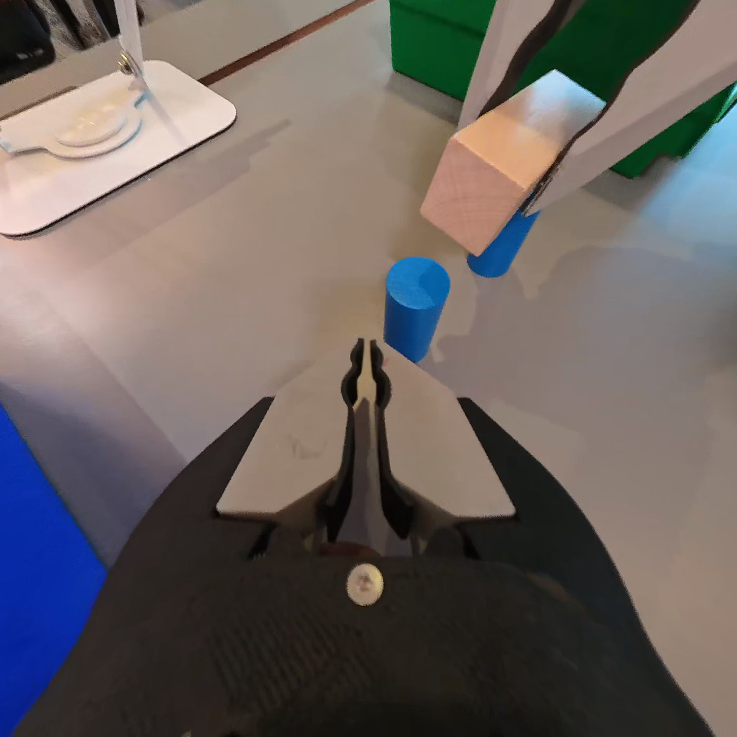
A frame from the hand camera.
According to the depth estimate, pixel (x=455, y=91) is 0.298 metres from the camera.
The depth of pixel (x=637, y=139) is 0.097 metres.
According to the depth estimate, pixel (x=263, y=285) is 0.218 metres from the camera.
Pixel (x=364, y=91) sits 0.314 metres from the camera.
